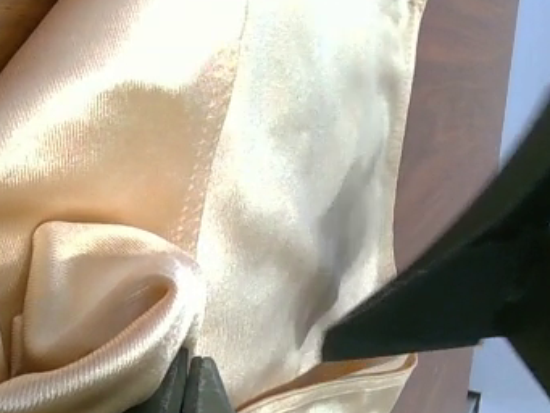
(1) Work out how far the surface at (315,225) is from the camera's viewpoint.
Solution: I'd say 8.6 inches.
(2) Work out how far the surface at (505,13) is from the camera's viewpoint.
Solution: I'd say 23.0 inches.
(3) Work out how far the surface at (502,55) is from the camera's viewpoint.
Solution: I'd say 23.7 inches.
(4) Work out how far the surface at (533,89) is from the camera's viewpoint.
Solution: I'd say 28.7 inches.
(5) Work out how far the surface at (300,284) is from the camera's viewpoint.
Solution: I'd say 8.5 inches.
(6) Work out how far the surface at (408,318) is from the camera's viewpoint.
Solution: I'd say 8.8 inches.
